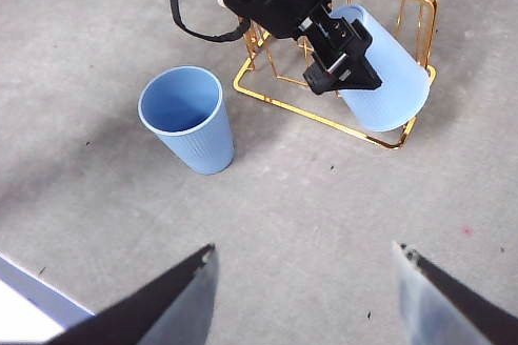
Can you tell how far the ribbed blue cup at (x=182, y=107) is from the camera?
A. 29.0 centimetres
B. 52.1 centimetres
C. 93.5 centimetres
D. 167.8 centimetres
B
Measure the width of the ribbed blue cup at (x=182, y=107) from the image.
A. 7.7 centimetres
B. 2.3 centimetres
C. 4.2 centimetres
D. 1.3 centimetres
A
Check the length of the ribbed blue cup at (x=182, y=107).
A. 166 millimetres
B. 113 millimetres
B
